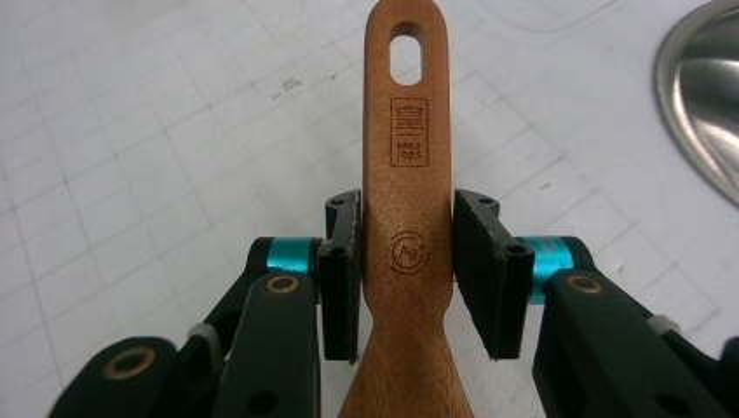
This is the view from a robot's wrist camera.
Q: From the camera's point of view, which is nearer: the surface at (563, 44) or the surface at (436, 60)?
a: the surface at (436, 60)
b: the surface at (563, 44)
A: a
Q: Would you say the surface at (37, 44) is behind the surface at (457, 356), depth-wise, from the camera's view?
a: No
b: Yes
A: b
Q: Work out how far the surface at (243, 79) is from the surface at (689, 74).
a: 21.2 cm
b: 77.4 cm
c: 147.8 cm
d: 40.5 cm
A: a
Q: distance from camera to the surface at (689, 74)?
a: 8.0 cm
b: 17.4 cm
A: b
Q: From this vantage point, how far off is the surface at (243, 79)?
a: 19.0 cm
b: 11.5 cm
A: a
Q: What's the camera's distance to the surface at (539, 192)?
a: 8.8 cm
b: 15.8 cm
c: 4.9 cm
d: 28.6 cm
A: b
